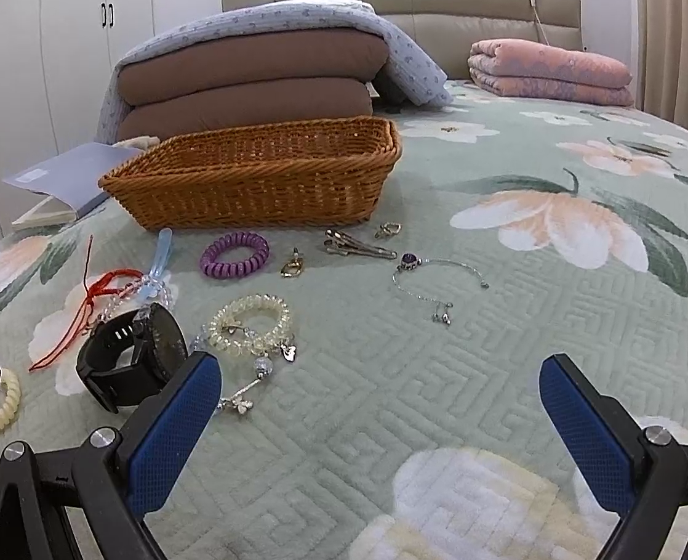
what's the gap in depth from point column 578, row 74 to point column 639, row 8
Report lengths in mm. Number only. 193
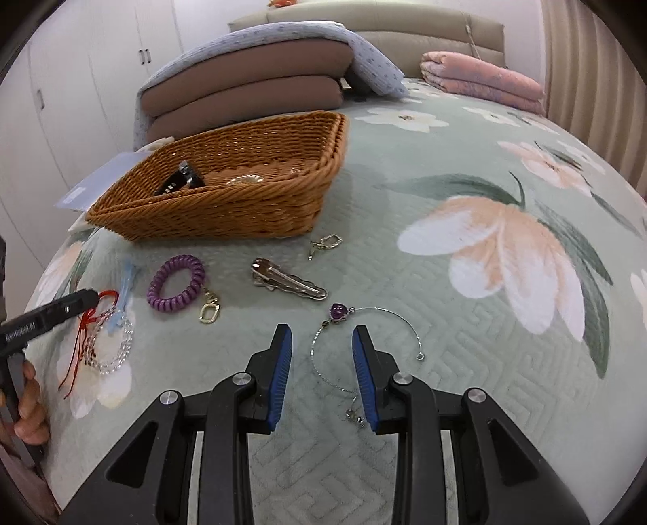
what's the gap in depth from point column 323, row 274 to point column 307, row 131
Report lengths in mm. Number only. 93
